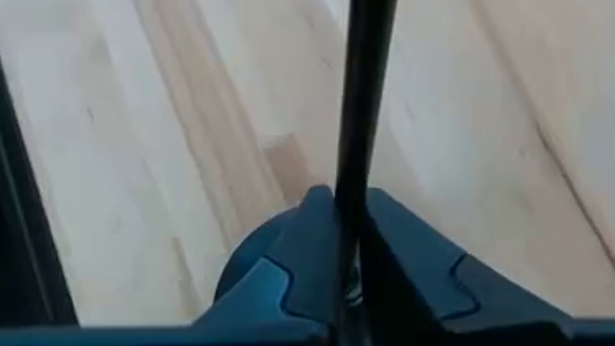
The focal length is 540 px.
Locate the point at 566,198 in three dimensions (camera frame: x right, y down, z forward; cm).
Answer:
(7.9, 0.8, 16.4)

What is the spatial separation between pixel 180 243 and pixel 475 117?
4.57 inches

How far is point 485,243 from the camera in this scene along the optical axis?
0.559 feet

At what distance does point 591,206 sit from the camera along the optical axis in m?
0.162

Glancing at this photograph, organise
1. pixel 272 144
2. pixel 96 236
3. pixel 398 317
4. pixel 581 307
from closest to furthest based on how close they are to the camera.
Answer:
pixel 398 317, pixel 581 307, pixel 272 144, pixel 96 236

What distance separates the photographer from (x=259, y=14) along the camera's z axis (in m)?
0.195

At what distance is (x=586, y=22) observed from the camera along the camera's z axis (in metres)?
0.162

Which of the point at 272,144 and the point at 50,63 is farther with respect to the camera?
the point at 50,63

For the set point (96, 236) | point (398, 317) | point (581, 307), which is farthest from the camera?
point (96, 236)

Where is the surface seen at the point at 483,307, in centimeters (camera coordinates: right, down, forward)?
(2.0, 1.5, 6.3)

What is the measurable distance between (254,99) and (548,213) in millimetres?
106

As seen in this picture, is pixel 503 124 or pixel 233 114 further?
pixel 233 114

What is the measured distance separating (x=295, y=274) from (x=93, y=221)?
166 millimetres

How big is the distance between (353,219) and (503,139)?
94 millimetres

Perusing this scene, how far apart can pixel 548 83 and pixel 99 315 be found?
18.1 centimetres

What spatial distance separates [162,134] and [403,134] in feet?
0.310

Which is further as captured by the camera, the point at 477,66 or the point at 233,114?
the point at 233,114

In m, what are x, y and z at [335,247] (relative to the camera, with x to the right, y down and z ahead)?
(0.004, 0.011, 0.080)

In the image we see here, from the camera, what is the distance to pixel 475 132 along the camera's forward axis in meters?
0.173

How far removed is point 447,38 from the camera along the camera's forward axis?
17.3 cm

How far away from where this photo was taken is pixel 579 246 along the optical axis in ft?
0.533

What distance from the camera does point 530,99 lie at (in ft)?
0.550

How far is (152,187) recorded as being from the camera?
0.691ft
